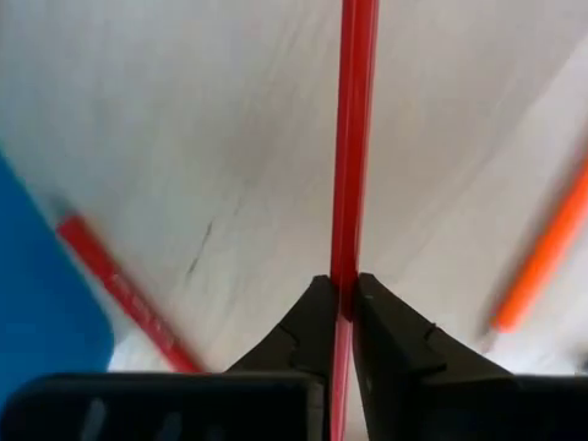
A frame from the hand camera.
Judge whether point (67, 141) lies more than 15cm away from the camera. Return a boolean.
false
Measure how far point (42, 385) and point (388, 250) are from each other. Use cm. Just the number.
11.5
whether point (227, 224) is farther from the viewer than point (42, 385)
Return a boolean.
true
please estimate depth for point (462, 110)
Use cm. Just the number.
11.7
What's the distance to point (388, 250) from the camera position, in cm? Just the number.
13.6
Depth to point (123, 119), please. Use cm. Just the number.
11.6
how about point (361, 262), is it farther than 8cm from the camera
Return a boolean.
true
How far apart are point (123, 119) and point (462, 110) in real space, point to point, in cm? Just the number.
10.0
